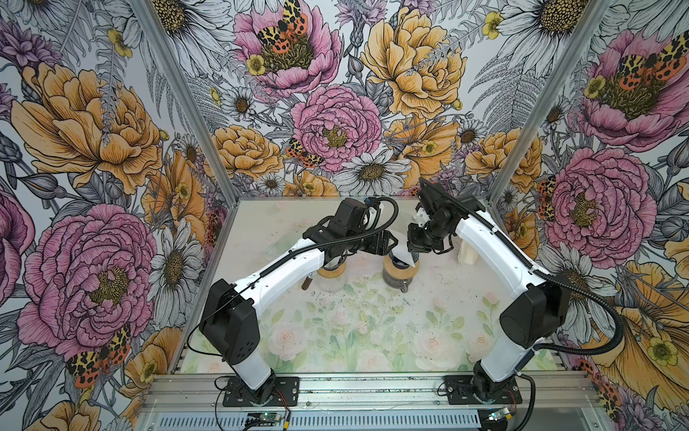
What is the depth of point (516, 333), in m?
0.494
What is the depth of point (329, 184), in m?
1.225
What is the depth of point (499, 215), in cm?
124.3
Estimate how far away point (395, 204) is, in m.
0.637
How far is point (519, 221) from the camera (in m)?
1.094
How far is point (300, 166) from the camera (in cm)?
114.7
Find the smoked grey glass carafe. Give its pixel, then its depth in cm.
(394, 282), 94.0 cm
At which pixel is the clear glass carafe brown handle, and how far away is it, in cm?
(329, 284), 96.0 cm
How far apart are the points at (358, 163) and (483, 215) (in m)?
0.669
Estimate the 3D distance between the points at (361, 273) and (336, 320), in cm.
19.1
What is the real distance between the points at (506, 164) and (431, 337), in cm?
77.0
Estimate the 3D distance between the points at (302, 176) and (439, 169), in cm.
59.4
